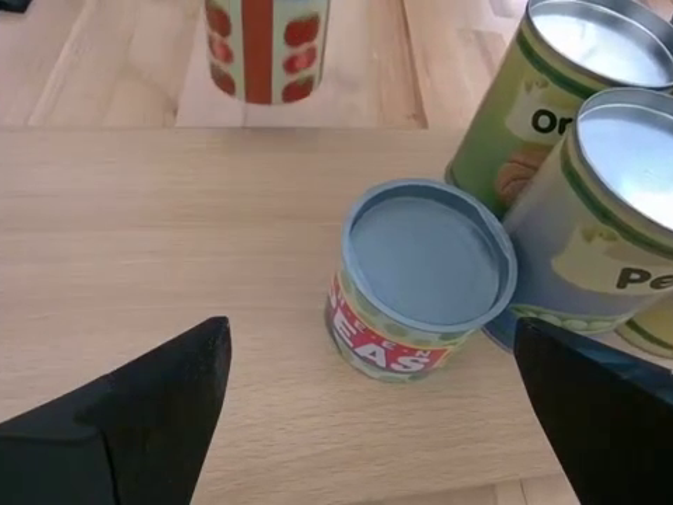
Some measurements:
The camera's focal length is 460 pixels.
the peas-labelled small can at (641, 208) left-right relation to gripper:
Right
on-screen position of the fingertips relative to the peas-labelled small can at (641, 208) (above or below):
Below
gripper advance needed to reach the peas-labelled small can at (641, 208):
29 millimeters
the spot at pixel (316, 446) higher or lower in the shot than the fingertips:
Lower
